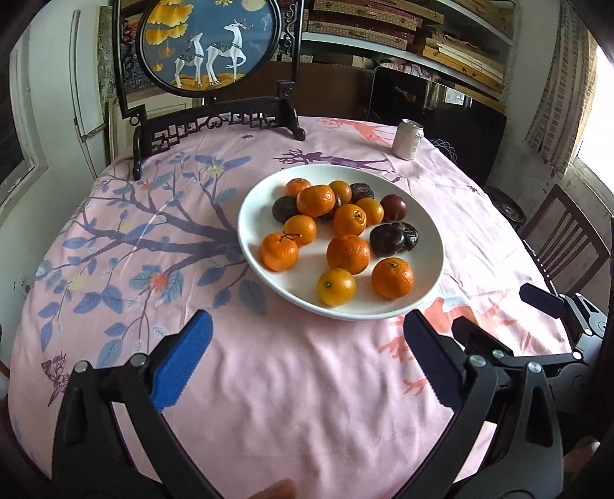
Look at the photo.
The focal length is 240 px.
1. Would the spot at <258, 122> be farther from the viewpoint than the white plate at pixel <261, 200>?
yes
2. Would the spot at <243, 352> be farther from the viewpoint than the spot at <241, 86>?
no
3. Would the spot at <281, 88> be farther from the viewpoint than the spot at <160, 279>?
yes
